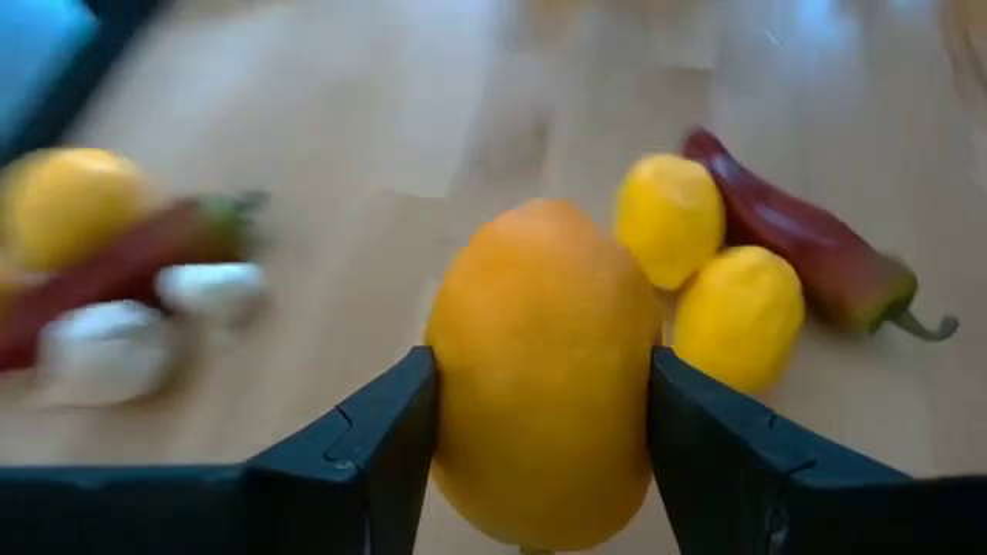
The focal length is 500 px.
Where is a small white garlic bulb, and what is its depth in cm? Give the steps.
Position in the image: (108, 344)
Opposite edges: (39, 353), (175, 353)
Span in the image = 175 - 39 = 136 px
Physical span ≈ 5.9 cm
Depth = focal length · physical span / span in the image = 500 · 5.9 / 136 = 21.7 cm
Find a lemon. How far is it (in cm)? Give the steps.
Position in the image: (670, 221)
Opposite edges: (633, 167), (705, 261)
Span in the image = √((705 - 633)² + (261 - 167)²) = 118 px
Physical span ≈ 5.4 cm
Depth = focal length · physical span / span in the image = 500 · 5.4 / 118 = 22.9 cm
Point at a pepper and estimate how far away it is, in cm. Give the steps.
Position in the image: (196, 232)
Opposite edges: (110, 244), (143, 303)
Span in the image = √((143 - 110)² + (303 - 244)²) = 68 px
Physical span ≈ 3.3 cm
Depth = focal length · physical span / span in the image = 500 · 3.3 / 68 = 24.3 cm
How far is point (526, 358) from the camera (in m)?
0.090
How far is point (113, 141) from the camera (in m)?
0.302
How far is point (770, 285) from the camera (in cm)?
19.8
